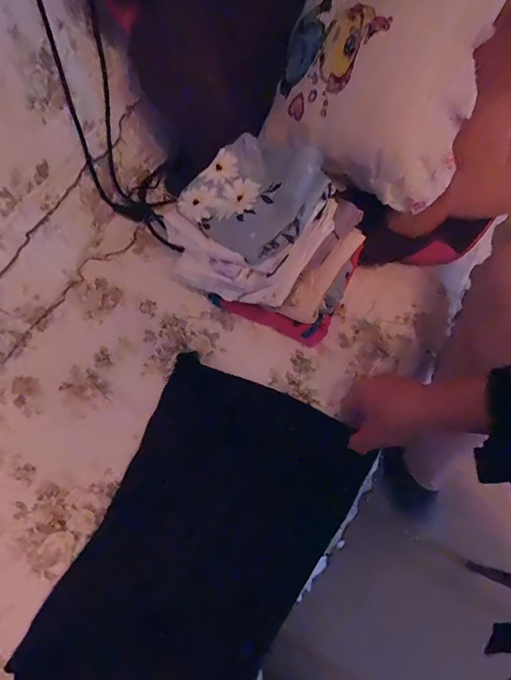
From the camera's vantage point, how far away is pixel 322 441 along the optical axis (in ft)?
1.956

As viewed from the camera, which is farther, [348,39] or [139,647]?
[348,39]

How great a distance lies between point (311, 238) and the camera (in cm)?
55.2

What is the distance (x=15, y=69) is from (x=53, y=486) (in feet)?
1.738

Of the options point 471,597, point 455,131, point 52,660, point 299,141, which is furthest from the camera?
point 471,597

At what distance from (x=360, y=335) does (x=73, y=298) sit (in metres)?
0.449

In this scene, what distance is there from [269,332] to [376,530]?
421 mm

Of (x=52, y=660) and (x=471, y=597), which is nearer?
(x=52, y=660)

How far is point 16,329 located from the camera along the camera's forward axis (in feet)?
2.057

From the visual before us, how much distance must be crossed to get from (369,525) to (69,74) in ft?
2.778

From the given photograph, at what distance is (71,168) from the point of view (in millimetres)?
623

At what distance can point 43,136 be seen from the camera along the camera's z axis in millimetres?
582

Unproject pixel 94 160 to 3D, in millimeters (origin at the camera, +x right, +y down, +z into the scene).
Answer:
(-241, -269, 645)

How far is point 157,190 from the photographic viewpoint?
75.4 cm

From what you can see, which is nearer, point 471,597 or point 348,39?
point 348,39

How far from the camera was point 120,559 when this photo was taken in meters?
0.540

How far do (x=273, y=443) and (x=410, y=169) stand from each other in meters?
0.406

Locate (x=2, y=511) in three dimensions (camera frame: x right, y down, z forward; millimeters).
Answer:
(-324, 221, 552)

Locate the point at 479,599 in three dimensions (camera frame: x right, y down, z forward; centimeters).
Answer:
(37.0, 43.1, 71.2)

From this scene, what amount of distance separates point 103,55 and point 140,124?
0.099 meters

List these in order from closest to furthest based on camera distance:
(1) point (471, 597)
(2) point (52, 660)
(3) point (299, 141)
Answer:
(2) point (52, 660) < (3) point (299, 141) < (1) point (471, 597)

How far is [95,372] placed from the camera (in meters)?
0.628

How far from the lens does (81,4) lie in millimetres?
576
